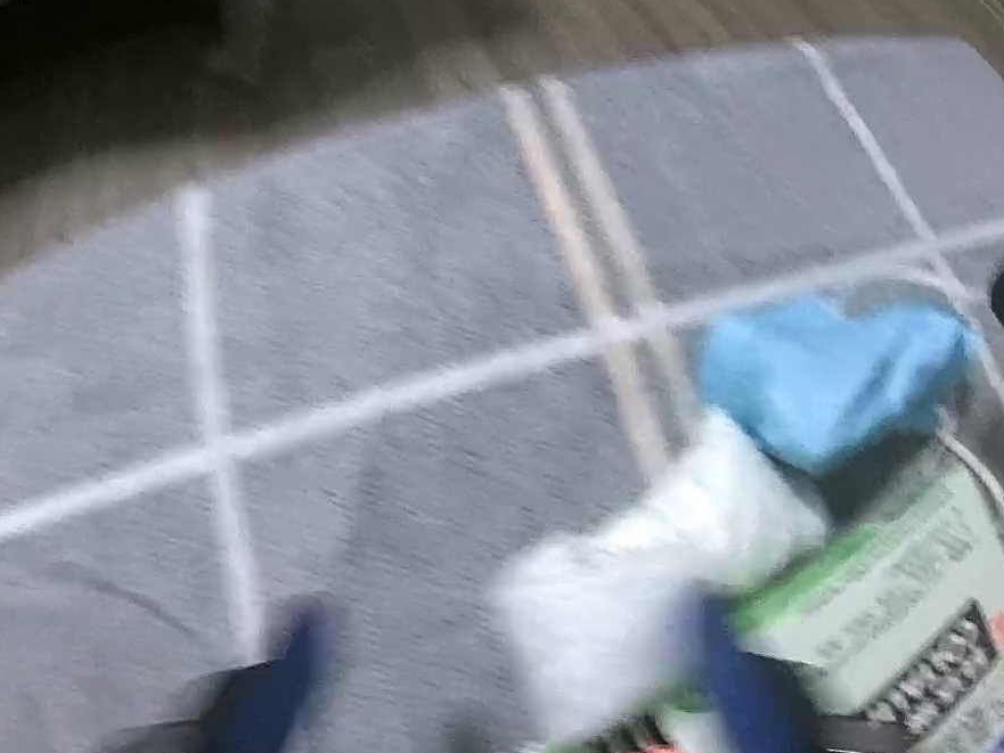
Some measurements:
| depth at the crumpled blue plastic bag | 16.3 cm |
